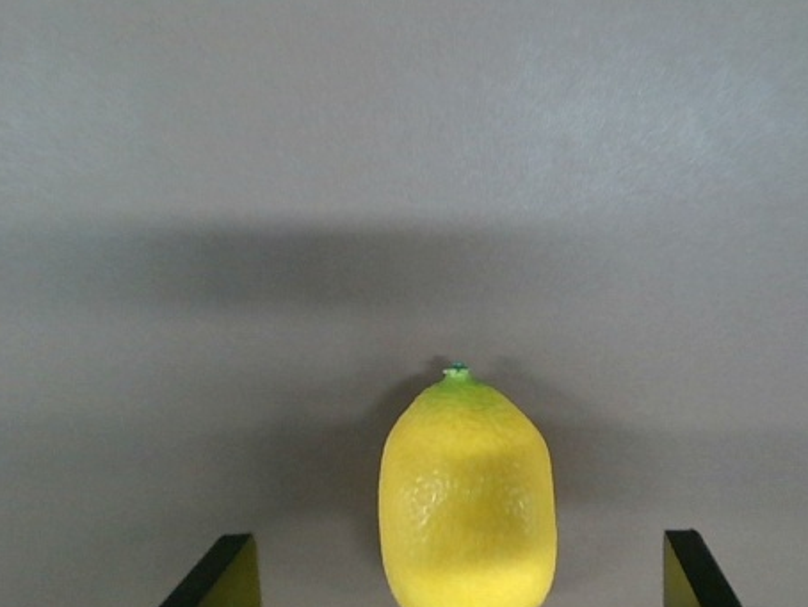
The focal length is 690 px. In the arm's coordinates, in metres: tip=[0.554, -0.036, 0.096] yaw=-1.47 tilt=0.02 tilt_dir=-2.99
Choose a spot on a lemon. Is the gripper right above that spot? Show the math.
Lemon: pixel (465, 497)
Spot straight below the gripper: (470, 470)
Offset right in the image ≈ -0.002 m
Offset up in the image ≈ -0.008 m
Image right, in the arm's axes = (cos(yaw), sin(yaw)) = (cos(-1.47), sin(-1.47)) = (0.101, -0.995)
Image up, in the arm's axes = (-sin(yaw), cos(yaw)) = (0.995, 0.101)
Move = offset right · image right + offset up · image up = -0.002 · (0.101, -0.995) + (-0.008) · (0.995, 0.101) = (-0.008, 0.001) m
Target = tip + move = (0.554, -0.036) + (-0.008, 0.001) = (0.546, -0.035) m
Distance to move = √((-0.008)² + 0.001²) = 0.008 m
Lined up (within 0.02 m)? 0.008 < 0.02, so yes
